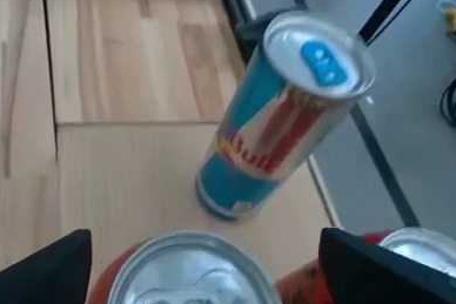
Query: To get closer to the blue canned beverage at pixel 312,69, which way should the gripper slide sideways in the camera's view, left or right?
(A) left
(B) right
Result: B
Query: A hand reaching in from which edge of the photo is less likely to knock the blue canned beverage at pixel 312,69, left or right?
(A) right
(B) left
Result: B
